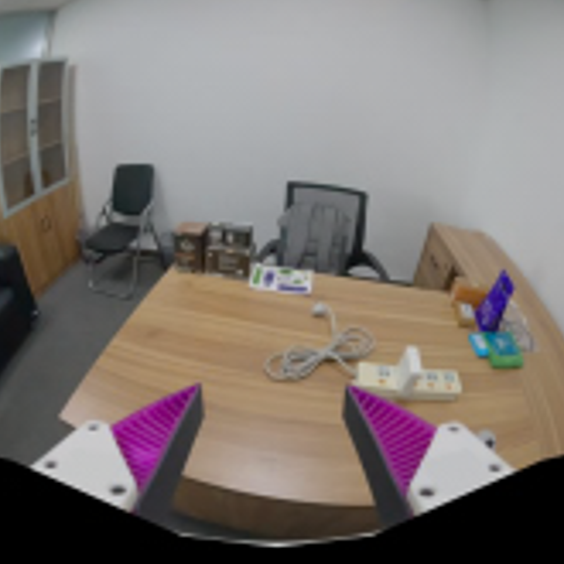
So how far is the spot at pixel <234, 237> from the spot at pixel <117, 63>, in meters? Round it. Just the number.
1.9
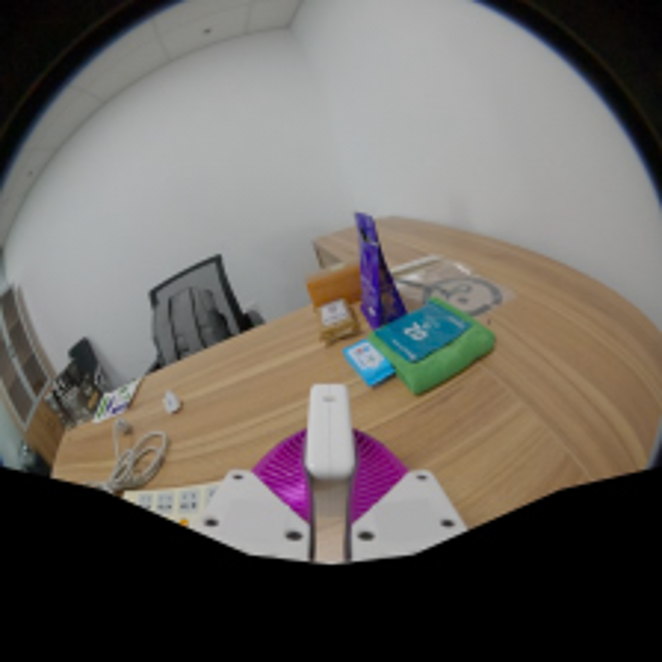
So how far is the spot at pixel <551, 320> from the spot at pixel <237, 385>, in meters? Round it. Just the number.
0.6
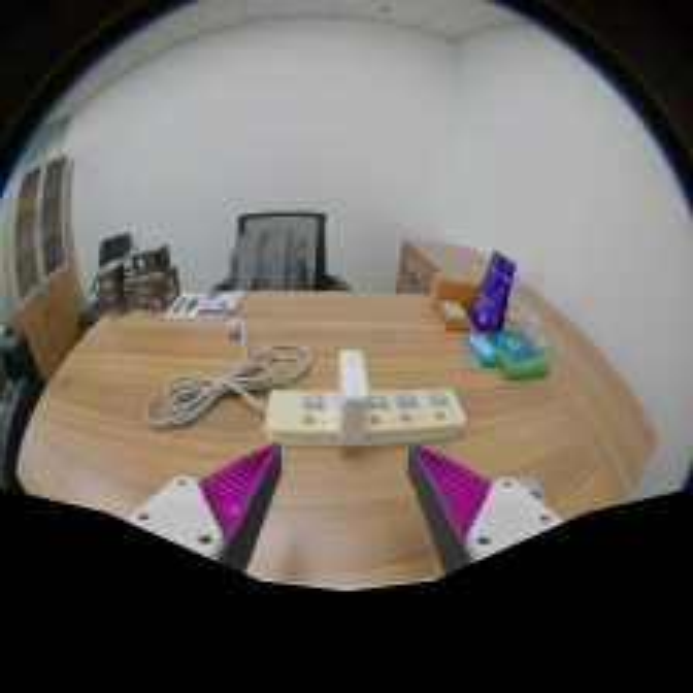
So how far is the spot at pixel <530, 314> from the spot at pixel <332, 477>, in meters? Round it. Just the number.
0.8
